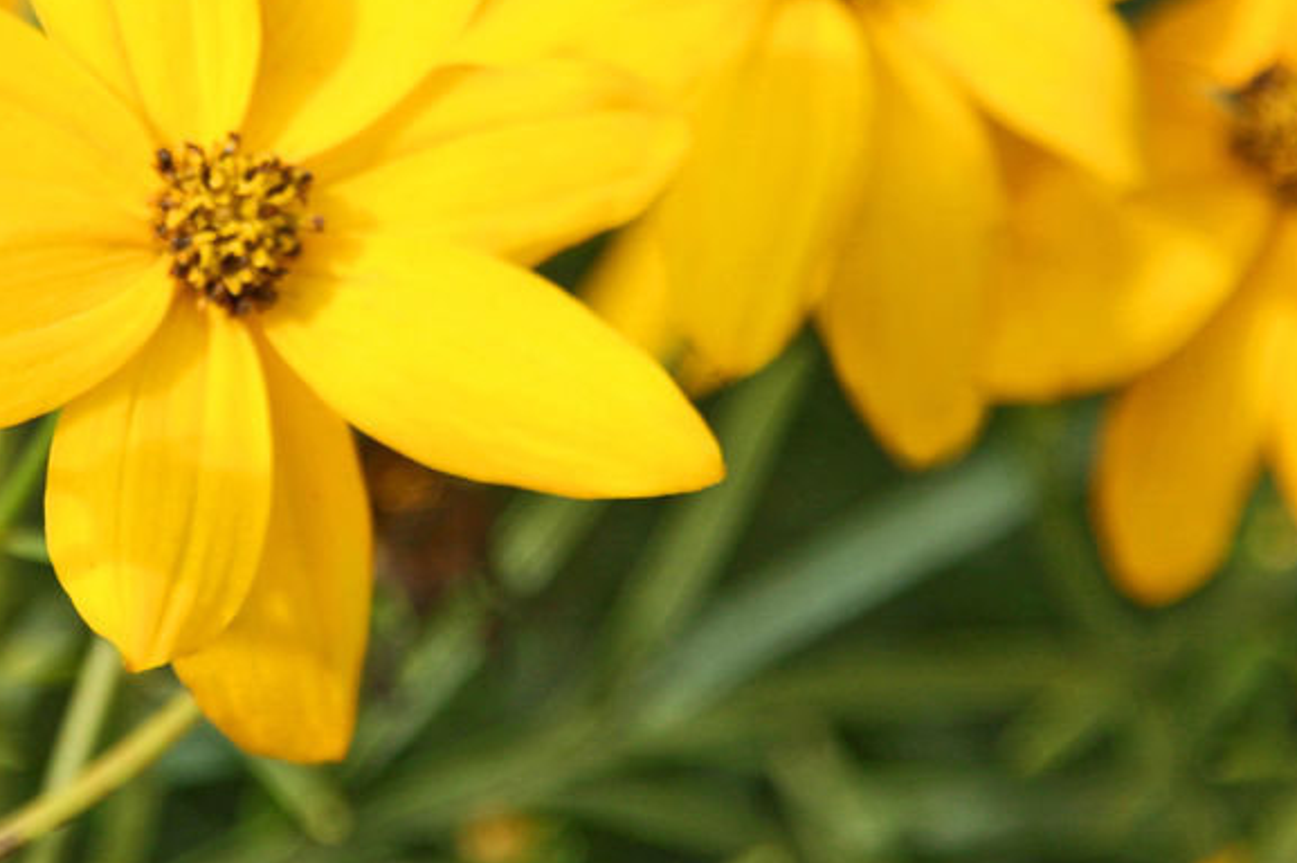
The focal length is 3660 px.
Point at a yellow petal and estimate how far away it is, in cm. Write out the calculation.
Location: (484, 369)
Edge pixels: (286, 291), (718, 470)
Apparent span = sqrt((718 - 286)^2 + (470 - 291)^2) = 468 px
Actual span ≈ 2.1 cm
Depth = focal length * actual span / apparent span = 3660 * 2.1 / 468 = 16.4 cm
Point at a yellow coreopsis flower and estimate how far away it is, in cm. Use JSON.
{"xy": [219, 225], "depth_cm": 16.9}
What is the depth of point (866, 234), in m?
0.189
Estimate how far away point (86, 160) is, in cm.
17.0
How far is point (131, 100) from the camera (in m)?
0.173
